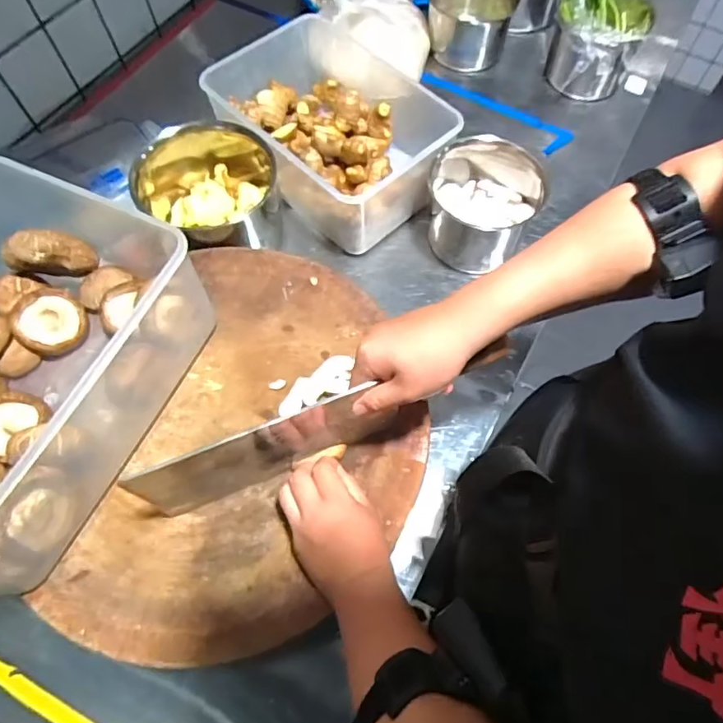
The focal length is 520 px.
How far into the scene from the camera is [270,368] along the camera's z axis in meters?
0.579

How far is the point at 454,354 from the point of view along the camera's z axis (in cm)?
40.5

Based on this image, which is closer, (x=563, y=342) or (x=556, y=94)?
(x=563, y=342)

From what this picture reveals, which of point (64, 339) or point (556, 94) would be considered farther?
point (556, 94)

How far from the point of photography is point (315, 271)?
62.7 cm

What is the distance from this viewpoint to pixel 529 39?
0.932 m

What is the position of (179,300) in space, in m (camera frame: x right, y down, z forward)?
(-0.184, -0.062, 0.550)

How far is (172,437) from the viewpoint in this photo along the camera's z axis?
0.549 meters

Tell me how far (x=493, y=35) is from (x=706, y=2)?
1.514 metres

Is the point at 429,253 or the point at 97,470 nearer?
the point at 97,470

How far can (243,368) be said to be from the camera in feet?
1.898

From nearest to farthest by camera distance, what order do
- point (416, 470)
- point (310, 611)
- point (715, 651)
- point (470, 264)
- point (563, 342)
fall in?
point (715, 651) → point (310, 611) → point (416, 470) → point (563, 342) → point (470, 264)

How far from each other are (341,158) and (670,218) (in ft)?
1.641

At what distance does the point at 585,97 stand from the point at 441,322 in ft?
2.253

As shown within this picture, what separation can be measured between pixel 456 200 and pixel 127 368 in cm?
44.4

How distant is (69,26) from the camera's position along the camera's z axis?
84.1cm

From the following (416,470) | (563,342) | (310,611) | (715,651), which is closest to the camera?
(715,651)

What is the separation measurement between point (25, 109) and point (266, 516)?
0.746m

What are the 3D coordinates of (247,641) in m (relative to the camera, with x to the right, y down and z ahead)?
(-0.101, 0.251, 0.464)

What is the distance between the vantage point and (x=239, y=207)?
71.2cm

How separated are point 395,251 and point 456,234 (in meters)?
0.088

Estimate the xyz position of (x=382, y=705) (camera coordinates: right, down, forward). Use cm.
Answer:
(1.4, 21.5, 31.6)

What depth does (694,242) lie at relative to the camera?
0.343 metres
